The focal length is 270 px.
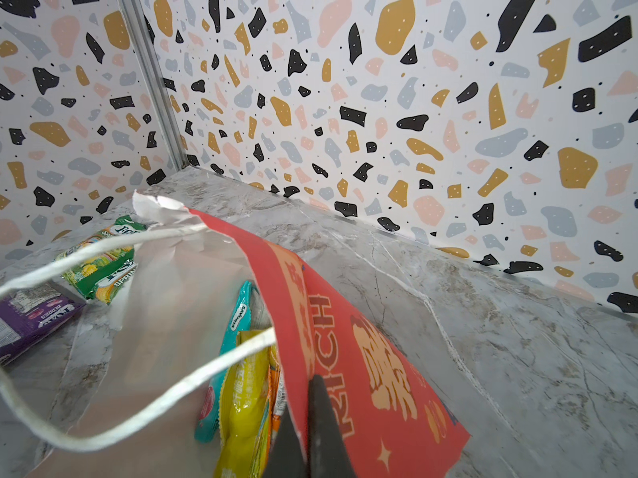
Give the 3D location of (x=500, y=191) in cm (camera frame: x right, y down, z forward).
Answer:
(30.1, -7.5, 45.9)

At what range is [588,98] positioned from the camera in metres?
0.355

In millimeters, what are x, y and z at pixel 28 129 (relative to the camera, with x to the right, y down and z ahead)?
(-568, -202, 498)

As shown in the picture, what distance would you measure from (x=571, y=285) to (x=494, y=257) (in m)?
0.119

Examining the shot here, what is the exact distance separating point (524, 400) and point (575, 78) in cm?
38.3

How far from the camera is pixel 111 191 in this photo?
660 millimetres

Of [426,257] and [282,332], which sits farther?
[426,257]

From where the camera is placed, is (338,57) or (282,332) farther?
(338,57)

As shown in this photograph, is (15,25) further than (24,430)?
Yes

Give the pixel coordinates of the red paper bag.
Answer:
(365,356)

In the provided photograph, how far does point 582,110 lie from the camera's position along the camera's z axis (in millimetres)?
363

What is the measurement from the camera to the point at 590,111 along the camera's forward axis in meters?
0.360

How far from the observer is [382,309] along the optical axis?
43.2cm

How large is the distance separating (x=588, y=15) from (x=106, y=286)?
719 millimetres

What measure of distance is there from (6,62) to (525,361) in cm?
95.3

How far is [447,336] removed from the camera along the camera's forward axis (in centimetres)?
40.1

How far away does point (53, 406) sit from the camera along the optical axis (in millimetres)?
316

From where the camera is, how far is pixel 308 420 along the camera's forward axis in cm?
7.3
